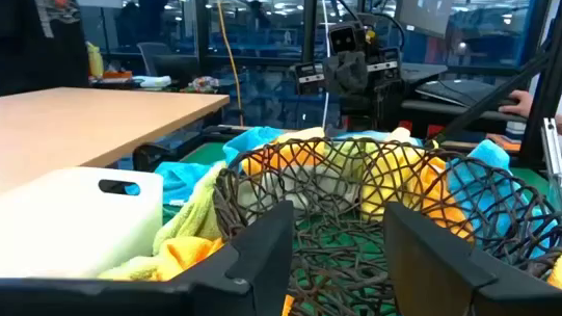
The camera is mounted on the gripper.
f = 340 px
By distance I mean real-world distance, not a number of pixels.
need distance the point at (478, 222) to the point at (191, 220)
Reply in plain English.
Around 320 millimeters, point to point.
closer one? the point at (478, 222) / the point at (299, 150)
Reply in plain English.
That's the point at (478, 222).
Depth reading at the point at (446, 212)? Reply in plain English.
The depth is 405 millimeters.
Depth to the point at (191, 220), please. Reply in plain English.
Looks like 298 millimeters.
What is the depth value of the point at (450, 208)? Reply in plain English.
Roughly 404 millimeters from the viewpoint.
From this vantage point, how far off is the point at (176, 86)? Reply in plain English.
Looks like 2199 millimeters.
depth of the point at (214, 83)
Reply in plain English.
I'd estimate 2203 millimeters.
